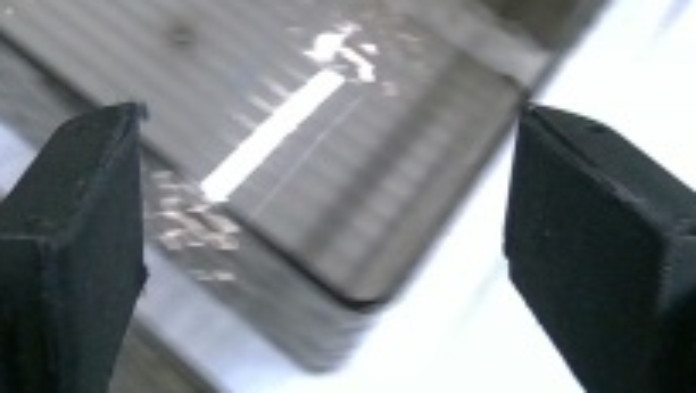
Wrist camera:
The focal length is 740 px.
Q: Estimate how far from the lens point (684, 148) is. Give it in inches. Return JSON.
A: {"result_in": 12.6}
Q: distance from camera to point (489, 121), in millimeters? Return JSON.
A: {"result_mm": 307}
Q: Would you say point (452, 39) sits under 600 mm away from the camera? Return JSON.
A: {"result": true}
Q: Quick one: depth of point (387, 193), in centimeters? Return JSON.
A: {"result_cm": 28.6}
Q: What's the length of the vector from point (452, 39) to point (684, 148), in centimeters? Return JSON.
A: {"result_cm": 10.4}
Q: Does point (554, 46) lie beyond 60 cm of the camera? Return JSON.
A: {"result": false}
